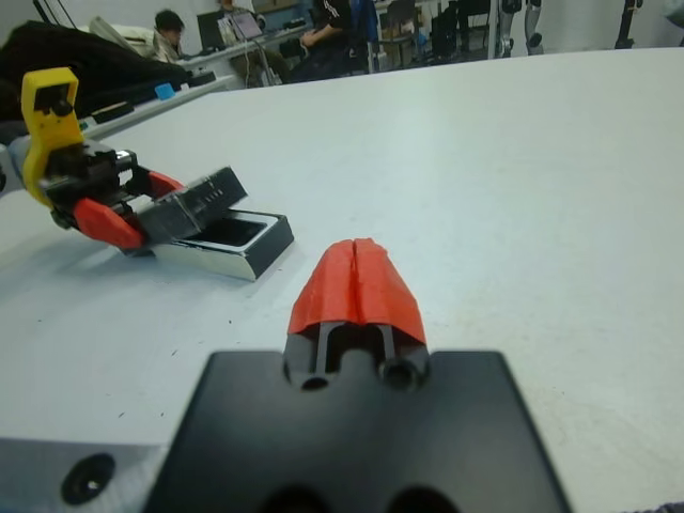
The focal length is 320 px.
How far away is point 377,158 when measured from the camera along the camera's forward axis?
328 millimetres

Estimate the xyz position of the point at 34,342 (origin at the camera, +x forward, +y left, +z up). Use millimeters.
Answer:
(206, 210, -43)

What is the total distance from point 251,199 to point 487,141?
0.784 ft

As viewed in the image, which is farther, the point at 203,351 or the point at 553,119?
the point at 553,119

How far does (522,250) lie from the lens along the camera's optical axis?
7.23 inches

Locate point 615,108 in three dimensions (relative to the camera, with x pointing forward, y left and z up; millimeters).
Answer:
(321, -270, 173)

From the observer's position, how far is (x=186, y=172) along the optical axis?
1.370 ft

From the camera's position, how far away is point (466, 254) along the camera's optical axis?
18.9 cm

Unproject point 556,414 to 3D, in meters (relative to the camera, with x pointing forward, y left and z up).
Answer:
(0.113, -0.073, -0.049)

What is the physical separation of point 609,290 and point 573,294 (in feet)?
0.054

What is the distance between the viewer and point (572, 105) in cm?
35.0

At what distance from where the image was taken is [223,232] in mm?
226

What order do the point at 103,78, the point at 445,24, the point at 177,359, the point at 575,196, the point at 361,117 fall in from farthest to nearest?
the point at 445,24 > the point at 103,78 > the point at 361,117 > the point at 575,196 > the point at 177,359

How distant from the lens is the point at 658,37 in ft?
6.803

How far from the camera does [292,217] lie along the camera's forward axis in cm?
26.8

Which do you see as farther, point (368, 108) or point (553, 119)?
point (368, 108)

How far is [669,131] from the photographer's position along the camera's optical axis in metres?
0.265

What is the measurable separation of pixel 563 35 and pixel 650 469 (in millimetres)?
3555

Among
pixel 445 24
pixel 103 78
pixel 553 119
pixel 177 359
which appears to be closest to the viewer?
pixel 177 359

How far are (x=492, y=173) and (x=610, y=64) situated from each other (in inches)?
14.94

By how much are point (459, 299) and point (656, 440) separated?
0.088 m

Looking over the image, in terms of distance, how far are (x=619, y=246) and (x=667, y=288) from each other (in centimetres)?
3.4

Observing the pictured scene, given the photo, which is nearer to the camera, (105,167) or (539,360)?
(539,360)
